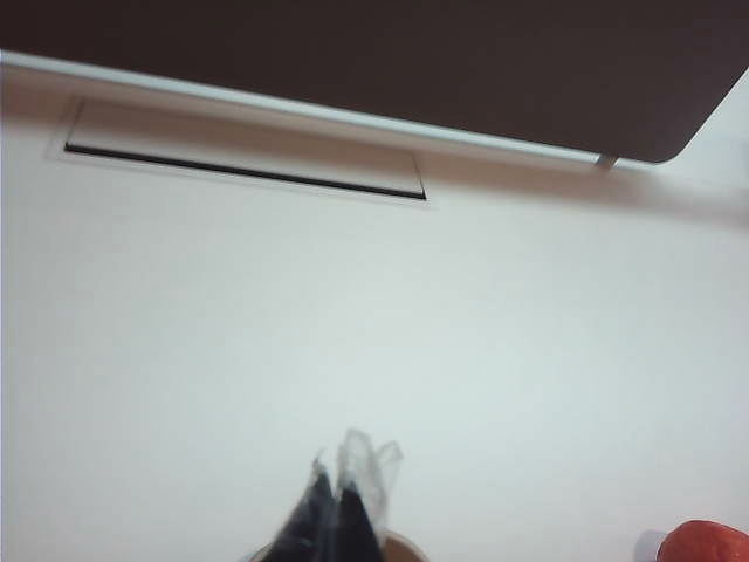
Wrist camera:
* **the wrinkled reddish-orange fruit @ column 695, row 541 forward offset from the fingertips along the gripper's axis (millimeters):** 159
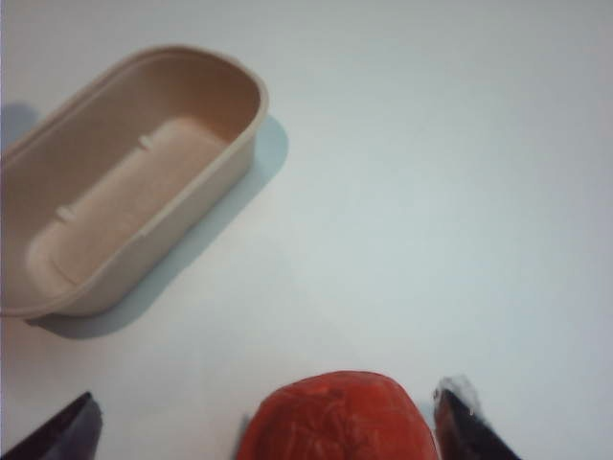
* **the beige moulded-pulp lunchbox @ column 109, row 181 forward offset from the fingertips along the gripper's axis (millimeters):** 201
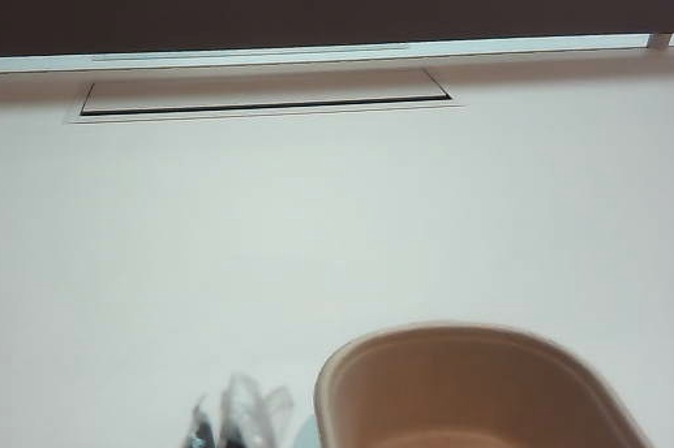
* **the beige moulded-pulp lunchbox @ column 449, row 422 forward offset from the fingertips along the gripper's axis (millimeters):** 122
